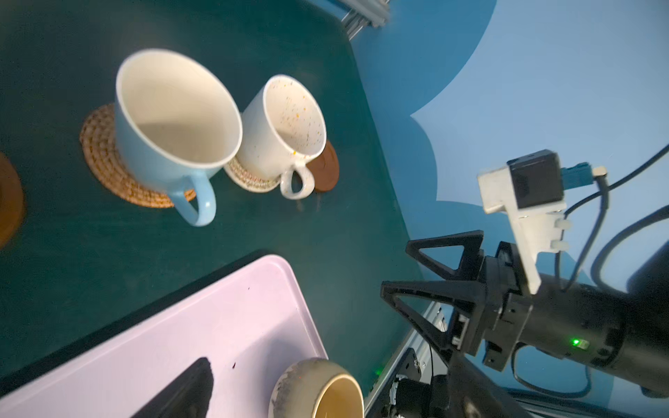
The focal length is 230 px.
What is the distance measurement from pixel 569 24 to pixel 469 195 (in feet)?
0.993

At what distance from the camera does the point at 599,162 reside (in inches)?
16.45

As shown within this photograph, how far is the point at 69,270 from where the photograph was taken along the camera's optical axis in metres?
0.191

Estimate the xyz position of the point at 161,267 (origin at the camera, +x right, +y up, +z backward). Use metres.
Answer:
(-0.169, -0.034, -0.234)

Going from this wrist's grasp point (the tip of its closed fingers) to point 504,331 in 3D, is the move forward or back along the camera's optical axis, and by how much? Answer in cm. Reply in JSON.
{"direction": "forward", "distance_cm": 7.0}

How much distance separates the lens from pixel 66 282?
0.188 m

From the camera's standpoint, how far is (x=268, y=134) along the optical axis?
247mm

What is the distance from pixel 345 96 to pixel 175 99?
1.293 feet

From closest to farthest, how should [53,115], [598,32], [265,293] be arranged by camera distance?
[53,115]
[265,293]
[598,32]

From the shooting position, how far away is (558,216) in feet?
0.509

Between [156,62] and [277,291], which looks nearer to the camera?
[156,62]

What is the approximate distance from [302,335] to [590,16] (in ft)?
2.158

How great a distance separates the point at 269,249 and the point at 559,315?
0.297 m

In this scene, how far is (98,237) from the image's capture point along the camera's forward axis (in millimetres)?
206

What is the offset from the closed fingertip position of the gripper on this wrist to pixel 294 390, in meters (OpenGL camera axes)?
(-0.037, -0.109, -0.158)

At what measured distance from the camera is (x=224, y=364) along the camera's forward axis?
258 millimetres

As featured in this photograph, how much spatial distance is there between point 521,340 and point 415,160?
48.9 centimetres

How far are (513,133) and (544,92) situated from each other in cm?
7.4

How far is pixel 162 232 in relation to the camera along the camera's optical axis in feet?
0.789

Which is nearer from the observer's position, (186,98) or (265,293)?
(186,98)

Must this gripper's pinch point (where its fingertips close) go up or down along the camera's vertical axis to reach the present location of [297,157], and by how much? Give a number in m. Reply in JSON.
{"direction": "up", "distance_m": 0.127}

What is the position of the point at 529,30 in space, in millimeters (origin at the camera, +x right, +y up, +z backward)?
(362, 339, -425)

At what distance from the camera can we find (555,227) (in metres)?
0.156

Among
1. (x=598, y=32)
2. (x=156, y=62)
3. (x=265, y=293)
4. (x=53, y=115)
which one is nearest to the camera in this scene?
(x=156, y=62)

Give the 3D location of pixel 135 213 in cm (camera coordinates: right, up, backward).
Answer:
(-18.9, 1.6, -22.7)

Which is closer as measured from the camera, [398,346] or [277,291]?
[277,291]

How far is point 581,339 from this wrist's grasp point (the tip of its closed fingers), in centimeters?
19.3
